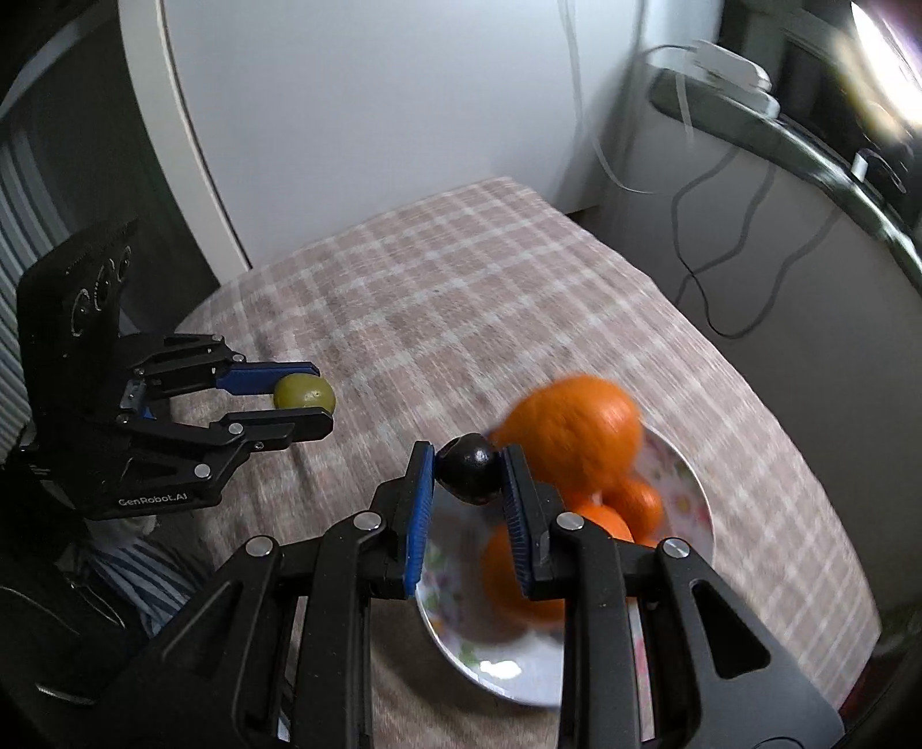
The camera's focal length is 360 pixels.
Q1. Which side of the image would the flowery plate at x=688, y=490 move toward on its way to the small dark plum, the left or the right?
A1. left

Q2. Suppose the small dark plum doesn't move. Would the flowery plate at x=688, y=490 have to travel farther from the camera or closer to the camera to reach it?
A2. closer

Q3. In terms of width, is the small dark plum smaller than 1.8 inches? (Y/N)
A3. Y

